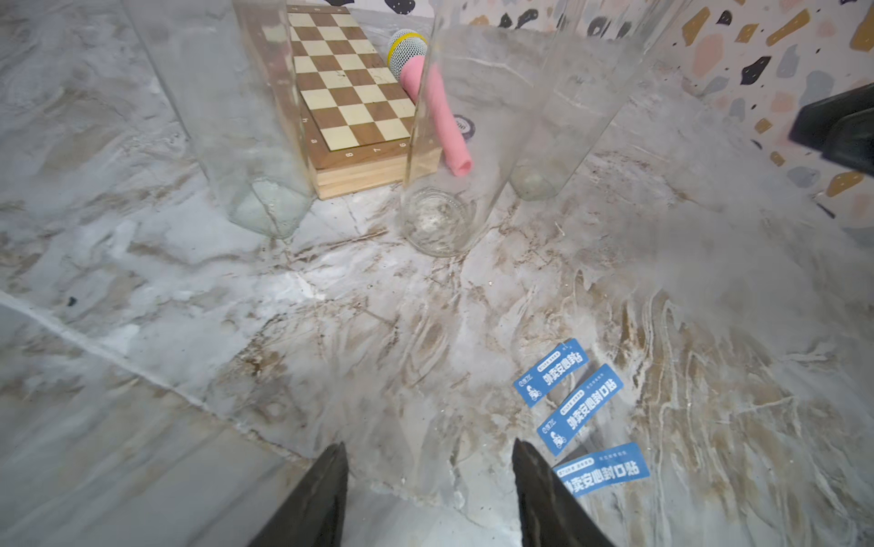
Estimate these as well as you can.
[request] Which side would I find the blue printed label strip @ <614, 466> on relative to my fingers, left or right?
[reply] That's right.
[request] Using the camera on the wrist, should the hand be nudged up or down to point right at the blue printed label strip @ <614, 466>?
[reply] Shift down.
[request] Approach-axis distance from fingertips to the blue printed label strip @ <614, 466>, please.
[reply] 2.6 inches in the pointing direction.
